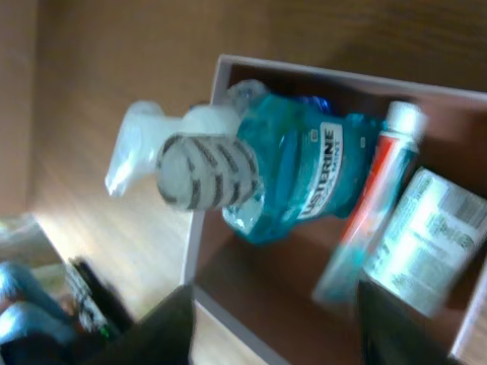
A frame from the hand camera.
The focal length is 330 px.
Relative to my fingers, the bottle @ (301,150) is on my right.
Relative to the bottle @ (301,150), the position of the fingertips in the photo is lower.
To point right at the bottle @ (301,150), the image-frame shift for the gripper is up.
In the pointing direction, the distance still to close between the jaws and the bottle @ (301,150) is 3.7 inches.
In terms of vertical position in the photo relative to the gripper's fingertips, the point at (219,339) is further down.
